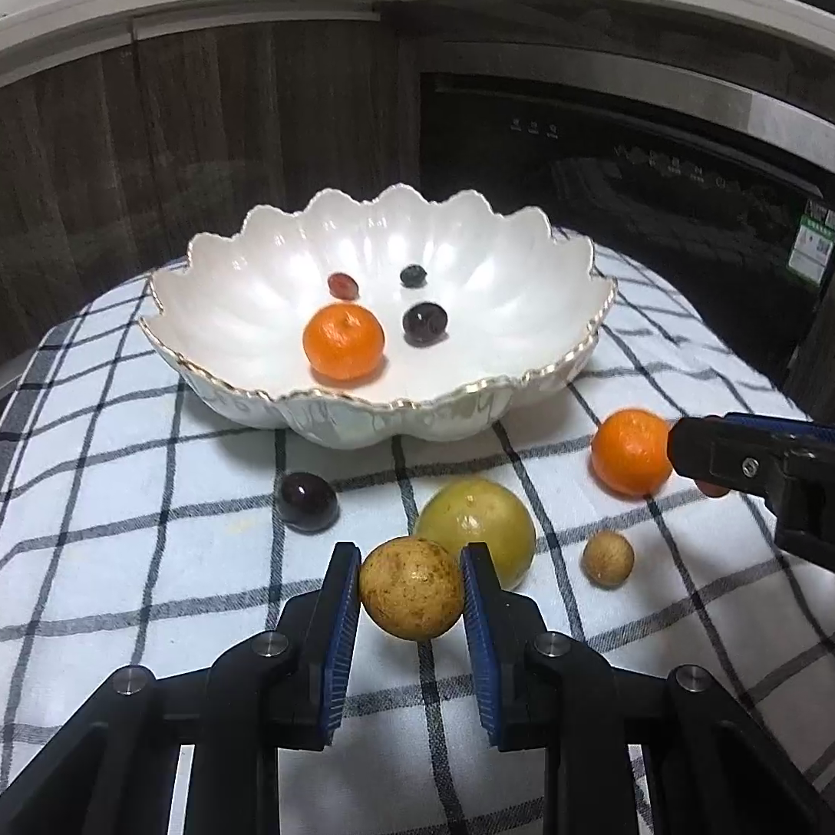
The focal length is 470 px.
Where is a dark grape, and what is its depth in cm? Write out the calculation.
Location: (306, 501)
Edge pixels: (276, 502), (338, 502)
Size in pixels = 338 - 276 = 62 px
Physical size ≈ 2.7 cm
Depth = focal length × physical size / size in pixels = 470 × 2.7 / 62 = 20.5 cm
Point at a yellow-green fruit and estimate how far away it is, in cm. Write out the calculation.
Location: (468, 511)
Edge pixels: (433, 498), (533, 554)
Size in pixels = √((533 - 433)² + (554 - 498)²) = 115 px
Physical size ≈ 4.3 cm
Depth = focal length × physical size / size in pixels = 470 × 4.3 / 115 = 17.6 cm
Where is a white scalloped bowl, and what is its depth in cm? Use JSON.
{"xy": [523, 296], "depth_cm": 32.4}
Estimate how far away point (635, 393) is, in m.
0.27
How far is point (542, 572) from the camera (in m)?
0.19
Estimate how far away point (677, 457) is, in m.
0.13
